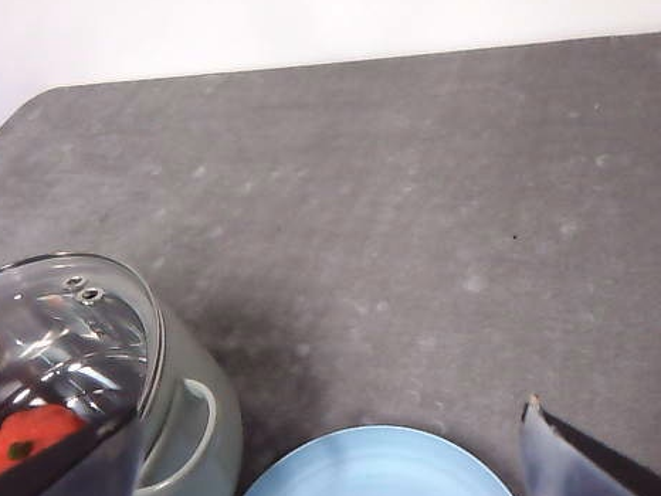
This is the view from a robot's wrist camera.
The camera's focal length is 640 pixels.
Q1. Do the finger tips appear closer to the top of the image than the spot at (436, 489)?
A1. yes

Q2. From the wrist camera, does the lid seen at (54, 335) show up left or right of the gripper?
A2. left

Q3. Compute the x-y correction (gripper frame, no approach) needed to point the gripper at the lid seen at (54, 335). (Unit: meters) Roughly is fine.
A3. left by 0.20 meters; down by 0.12 meters

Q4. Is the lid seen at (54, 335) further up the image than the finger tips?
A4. yes

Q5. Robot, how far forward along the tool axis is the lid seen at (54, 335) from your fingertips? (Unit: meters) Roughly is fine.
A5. 0.31 meters

